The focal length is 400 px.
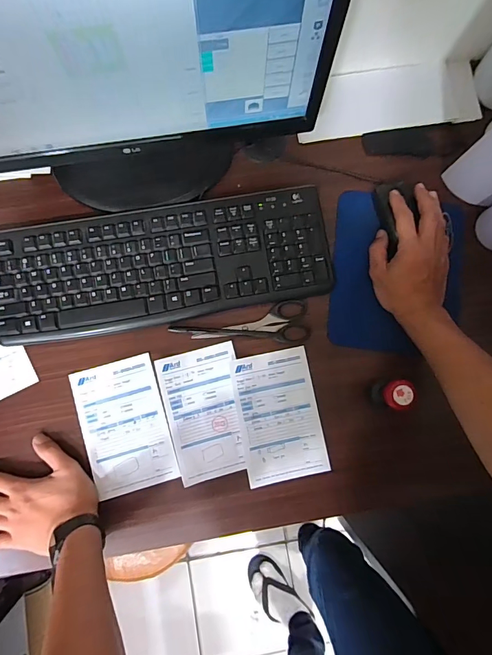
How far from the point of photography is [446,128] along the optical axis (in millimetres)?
564

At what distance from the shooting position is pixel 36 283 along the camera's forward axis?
1.662 ft

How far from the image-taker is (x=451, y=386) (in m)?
0.415

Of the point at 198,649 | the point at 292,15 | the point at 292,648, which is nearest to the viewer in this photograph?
the point at 292,15

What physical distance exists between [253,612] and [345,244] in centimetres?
117.0

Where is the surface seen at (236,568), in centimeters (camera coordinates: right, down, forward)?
(-3.1, 74.6, 122.7)

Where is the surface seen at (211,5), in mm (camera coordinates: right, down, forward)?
(-27, -254, 311)

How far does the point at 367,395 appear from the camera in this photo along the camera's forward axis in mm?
518

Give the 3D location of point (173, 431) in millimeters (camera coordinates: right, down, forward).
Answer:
(-92, 133, 505)

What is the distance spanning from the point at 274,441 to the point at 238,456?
5.0cm

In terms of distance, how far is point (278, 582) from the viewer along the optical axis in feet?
3.807

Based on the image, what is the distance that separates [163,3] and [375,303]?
0.402m

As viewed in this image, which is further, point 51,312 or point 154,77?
point 51,312

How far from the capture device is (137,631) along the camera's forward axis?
3.856 feet

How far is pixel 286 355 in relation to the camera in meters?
0.525

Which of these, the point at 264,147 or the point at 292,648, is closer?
the point at 264,147

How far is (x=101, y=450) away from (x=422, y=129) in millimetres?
631

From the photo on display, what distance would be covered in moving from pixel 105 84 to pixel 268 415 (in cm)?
40.6

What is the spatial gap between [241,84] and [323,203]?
204 millimetres

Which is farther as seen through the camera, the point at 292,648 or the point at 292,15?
the point at 292,648

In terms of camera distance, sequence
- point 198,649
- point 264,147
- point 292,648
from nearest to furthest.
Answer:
point 264,147 < point 292,648 < point 198,649

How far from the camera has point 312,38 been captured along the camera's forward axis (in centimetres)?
35.5

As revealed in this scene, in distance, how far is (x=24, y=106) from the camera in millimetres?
378
